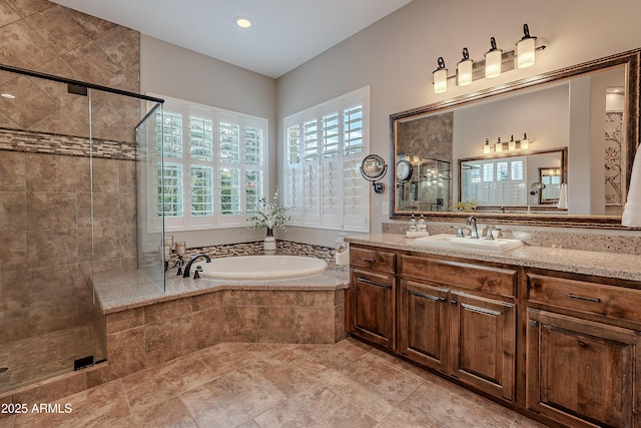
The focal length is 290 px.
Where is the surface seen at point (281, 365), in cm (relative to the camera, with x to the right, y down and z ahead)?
(-29, 116, 223)

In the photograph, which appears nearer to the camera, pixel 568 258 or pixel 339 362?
pixel 568 258

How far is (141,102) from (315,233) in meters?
2.42

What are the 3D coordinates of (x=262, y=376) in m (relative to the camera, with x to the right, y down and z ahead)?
(-0.41, 1.16, 2.09)

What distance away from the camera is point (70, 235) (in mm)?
2764

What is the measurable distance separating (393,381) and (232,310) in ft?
4.73

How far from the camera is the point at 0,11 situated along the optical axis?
2525mm

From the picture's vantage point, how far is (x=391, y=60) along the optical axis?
291 cm

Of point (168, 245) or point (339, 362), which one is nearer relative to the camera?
point (339, 362)

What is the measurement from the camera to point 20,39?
261 centimetres

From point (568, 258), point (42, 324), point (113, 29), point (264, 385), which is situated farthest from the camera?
point (113, 29)

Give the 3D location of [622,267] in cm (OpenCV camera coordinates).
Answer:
(140, 25, 135)

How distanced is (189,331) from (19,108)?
2.40m

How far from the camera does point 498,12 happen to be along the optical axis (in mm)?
2188

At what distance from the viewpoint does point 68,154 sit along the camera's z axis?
9.21ft

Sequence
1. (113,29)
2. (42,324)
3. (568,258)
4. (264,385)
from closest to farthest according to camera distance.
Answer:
(568,258), (264,385), (42,324), (113,29)

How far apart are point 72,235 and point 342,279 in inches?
102

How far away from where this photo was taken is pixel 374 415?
1.70m

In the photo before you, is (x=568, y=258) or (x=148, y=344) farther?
(x=148, y=344)

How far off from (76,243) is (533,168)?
13.0 feet

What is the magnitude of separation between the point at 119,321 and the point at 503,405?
2.60 metres

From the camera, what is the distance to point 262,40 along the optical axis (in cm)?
333

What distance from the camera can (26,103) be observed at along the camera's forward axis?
2541 mm
